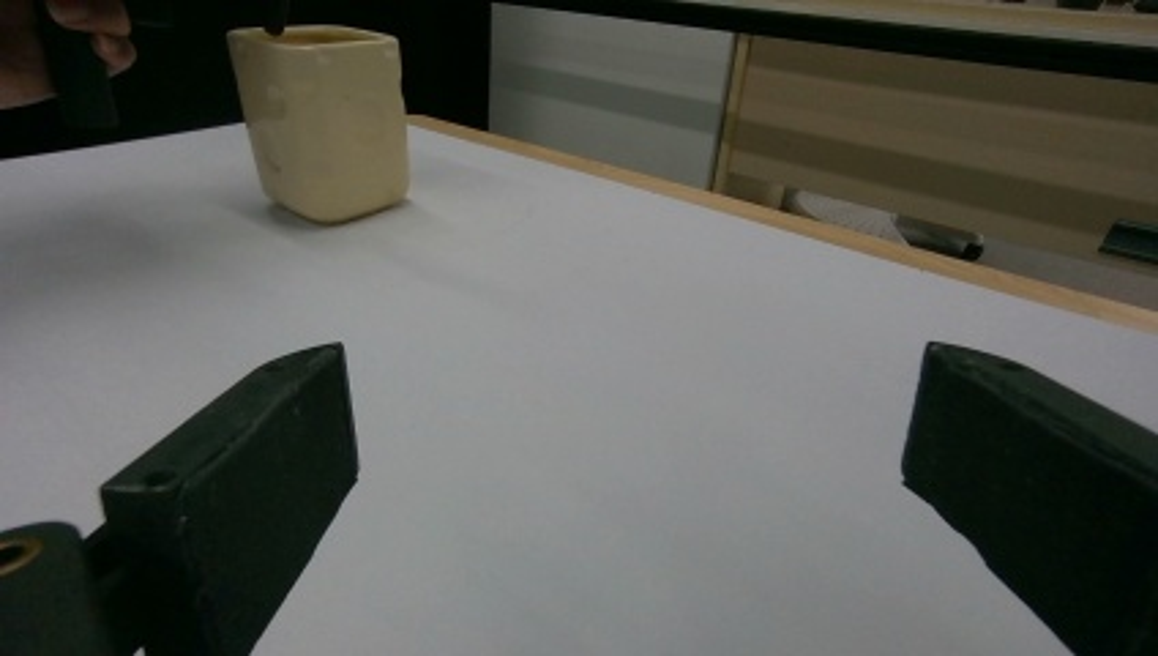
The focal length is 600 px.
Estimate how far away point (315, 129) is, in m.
0.354
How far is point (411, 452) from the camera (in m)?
0.222
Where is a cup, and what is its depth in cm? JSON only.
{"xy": [320, 75], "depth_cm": 34.0}
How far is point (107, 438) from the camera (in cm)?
21.9
